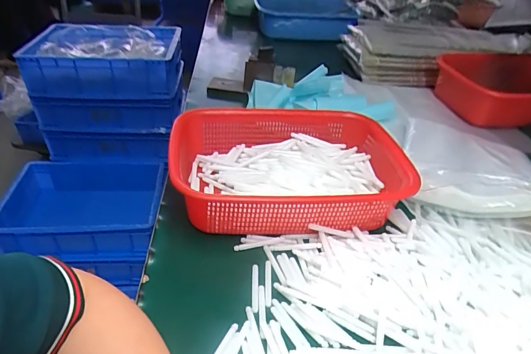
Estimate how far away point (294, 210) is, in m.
0.453
